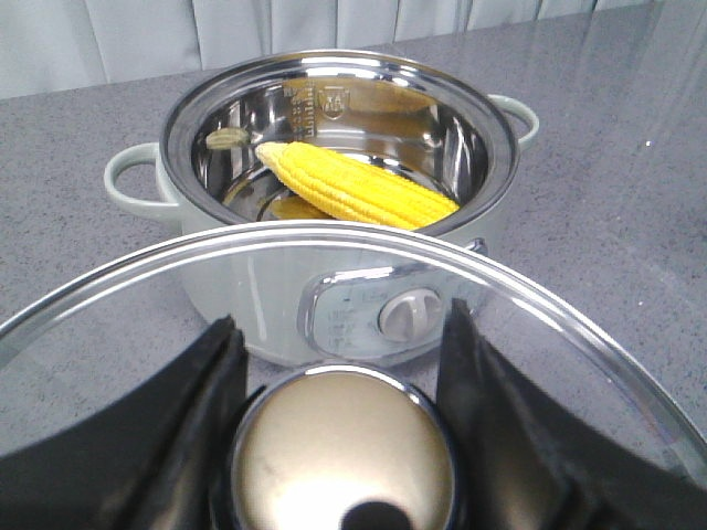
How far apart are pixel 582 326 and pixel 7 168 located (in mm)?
559

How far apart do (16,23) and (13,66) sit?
51mm

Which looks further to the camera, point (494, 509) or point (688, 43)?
point (688, 43)

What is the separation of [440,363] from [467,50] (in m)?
0.751

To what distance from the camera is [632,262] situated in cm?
47.8

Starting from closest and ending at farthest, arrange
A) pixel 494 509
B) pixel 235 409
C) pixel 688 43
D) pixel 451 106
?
pixel 494 509 → pixel 235 409 → pixel 451 106 → pixel 688 43

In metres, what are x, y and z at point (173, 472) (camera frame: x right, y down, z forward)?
(-0.027, 0.034, 0.081)

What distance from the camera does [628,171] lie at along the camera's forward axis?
58.3 cm

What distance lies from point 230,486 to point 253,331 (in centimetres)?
25.0

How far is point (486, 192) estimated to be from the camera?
1.055 feet

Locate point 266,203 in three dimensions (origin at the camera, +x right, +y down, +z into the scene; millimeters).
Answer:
(-74, -31, 454)

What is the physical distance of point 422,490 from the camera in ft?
0.306

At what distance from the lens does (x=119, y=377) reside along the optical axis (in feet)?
1.215

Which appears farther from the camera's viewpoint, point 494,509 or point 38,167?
point 38,167

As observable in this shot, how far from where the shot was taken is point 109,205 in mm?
503

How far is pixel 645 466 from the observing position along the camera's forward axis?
7.4 cm

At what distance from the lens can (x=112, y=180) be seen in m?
0.333

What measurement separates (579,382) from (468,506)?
0.318 metres

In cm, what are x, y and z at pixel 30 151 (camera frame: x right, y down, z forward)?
(-33.2, -9.1, 56.0)

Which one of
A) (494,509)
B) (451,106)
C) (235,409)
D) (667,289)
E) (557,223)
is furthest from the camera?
(557,223)

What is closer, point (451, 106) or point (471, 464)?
point (471, 464)

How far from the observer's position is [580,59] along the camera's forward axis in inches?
31.08

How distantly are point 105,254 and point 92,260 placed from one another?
0.036 feet
